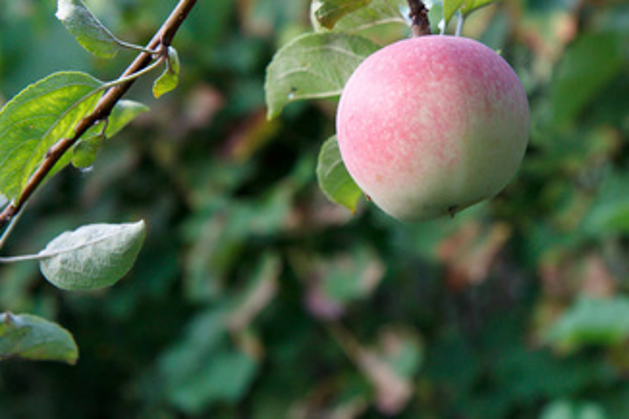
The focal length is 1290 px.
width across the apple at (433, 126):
0.071 m.
